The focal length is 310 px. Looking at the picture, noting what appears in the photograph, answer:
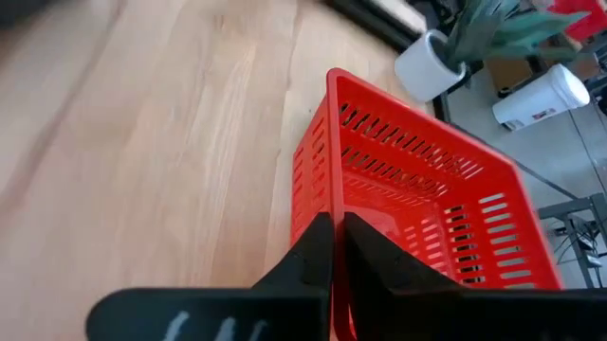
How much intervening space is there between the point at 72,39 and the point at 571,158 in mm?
4733

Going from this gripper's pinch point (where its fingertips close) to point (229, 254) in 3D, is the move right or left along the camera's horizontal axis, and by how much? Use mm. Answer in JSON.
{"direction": "left", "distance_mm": 76}

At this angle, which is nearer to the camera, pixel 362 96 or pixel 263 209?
pixel 362 96

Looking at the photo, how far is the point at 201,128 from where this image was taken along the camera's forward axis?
299mm

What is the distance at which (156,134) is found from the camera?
27.3 centimetres

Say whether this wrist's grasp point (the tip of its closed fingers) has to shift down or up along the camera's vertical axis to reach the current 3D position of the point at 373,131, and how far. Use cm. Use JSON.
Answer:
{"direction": "up", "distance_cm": 4.4}

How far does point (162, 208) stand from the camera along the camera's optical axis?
0.252m

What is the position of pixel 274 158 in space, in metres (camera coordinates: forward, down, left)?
(0.331, -0.015, 0.032)

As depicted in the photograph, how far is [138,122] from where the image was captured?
0.269 meters

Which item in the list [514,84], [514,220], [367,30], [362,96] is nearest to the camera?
[362,96]

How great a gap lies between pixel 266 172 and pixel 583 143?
16.683ft

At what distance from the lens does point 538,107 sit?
2.643 m

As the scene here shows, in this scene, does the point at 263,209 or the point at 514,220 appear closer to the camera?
the point at 514,220

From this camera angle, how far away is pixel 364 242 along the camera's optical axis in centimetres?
7.9

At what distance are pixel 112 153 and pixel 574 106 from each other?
3.358m

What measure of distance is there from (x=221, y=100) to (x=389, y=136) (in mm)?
198

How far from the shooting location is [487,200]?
21.6 centimetres

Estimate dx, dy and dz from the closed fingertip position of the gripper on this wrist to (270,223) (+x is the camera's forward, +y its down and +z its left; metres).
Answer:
(0.190, 0.030, 0.043)

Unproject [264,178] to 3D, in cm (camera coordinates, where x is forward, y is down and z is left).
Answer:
(31.4, 0.6, 4.1)

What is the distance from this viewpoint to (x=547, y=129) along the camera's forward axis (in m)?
3.555

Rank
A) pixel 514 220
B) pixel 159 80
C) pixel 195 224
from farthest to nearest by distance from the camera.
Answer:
pixel 159 80 → pixel 195 224 → pixel 514 220

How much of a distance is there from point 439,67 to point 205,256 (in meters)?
0.439

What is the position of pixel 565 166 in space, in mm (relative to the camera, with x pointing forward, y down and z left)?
(3410, -75, -2937)

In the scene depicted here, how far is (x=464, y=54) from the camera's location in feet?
1.538

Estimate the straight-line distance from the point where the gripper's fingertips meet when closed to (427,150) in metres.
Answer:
0.124

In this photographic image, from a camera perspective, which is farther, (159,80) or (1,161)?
(159,80)
